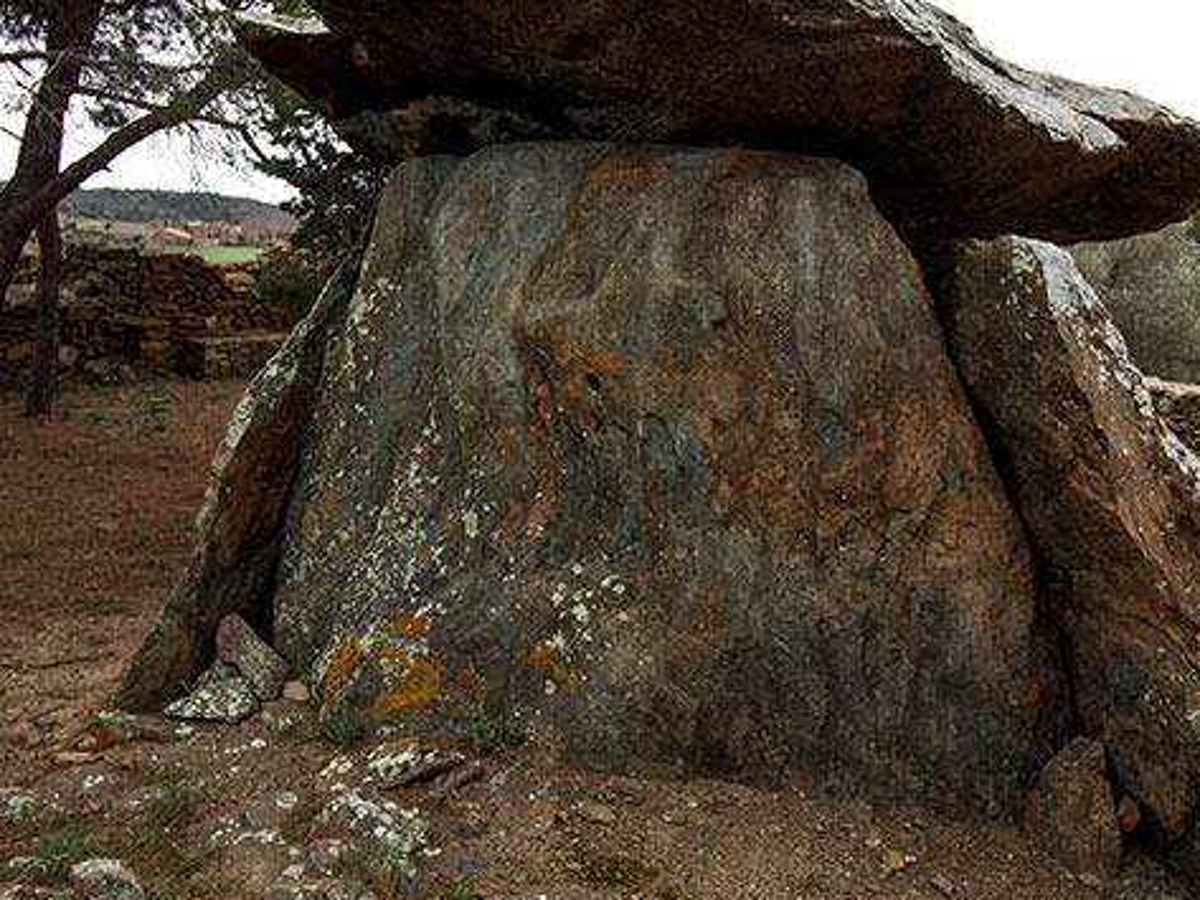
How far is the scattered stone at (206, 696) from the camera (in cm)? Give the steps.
Edge pixels: (176, 720), (234, 666)
True span ≈ 30.1 cm
Span in the image = √((234 − 176)² + (720 − 666)²) = 79 px
Focal length ≈ 1070 px
Depth = focal length × true span ÷ span in the image = 1070 × 30.1 ÷ 79 = 407.7 cm
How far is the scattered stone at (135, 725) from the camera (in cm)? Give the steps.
Edge pixels: (90, 723), (193, 736)
True span ≈ 38.1 cm
Span in the image = √((193 − 90)² + (736 − 723)²) = 104 px
Depth = focal length × true span ÷ span in the image = 1070 × 38.1 ÷ 104 = 392.0 cm
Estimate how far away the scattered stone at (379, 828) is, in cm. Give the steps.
Edge pixels: (329, 798), (425, 846)
True span ≈ 32.9 cm
Span in the image = √((425 − 329)² + (846 − 798)²) = 107 px
Depth = focal length × true span ÷ span in the image = 1070 × 32.9 ÷ 107 = 329.0 cm
